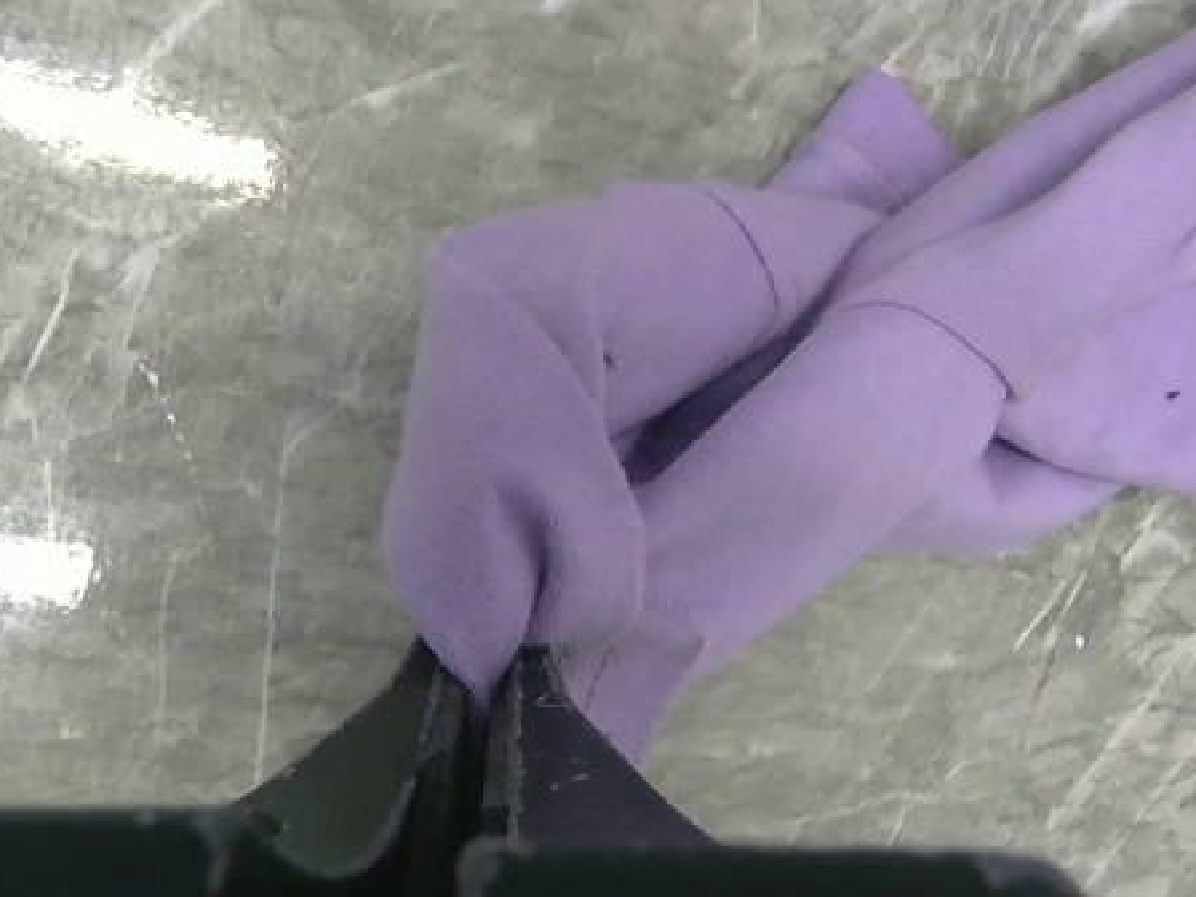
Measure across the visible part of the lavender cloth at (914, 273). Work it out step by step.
Real span ≈ 11.3 cm
Opposite edges: (844, 101), (1024, 540)
Span in the image = √((1024 - 844)² + (540 - 101)²) = 474 px
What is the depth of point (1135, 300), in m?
0.226
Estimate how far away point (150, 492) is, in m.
0.223
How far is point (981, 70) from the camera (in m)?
0.257
